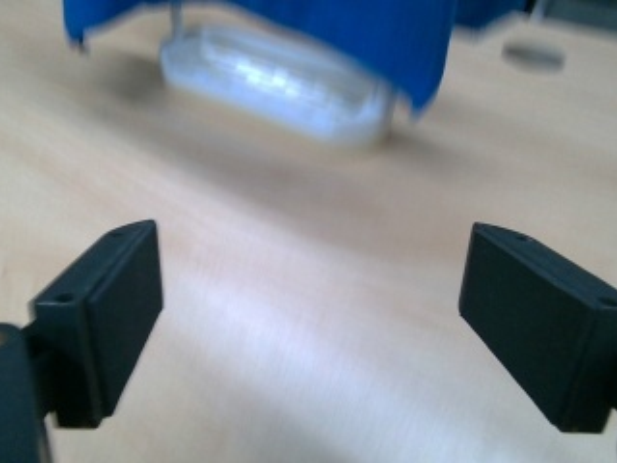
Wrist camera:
depth from camera for the container at pixel (274, 81)
(in cm) Format: JSON
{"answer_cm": 27.8}
Could you estimate how far pixel (286, 313) is from the camera (cm)? Format: JSON
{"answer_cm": 17.3}
Please tell me whether pixel (216, 228) or pixel (197, 436) is farther from the camera. Format: JSON
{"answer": "pixel (216, 228)"}
Kindly provide the distance between pixel (286, 313) and the container at pixel (274, 81). (in cm) Format: JSON
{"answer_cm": 17.0}
Is it pixel (56, 91) or pixel (56, 263) that's farther from the camera? Format: JSON
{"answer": "pixel (56, 91)"}
Determine whether pixel (592, 269) is located at a distance greater than 8cm from the camera. Format: JSON
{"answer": true}
the depth at pixel (199, 411) (cm)? Format: JSON
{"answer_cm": 14.4}
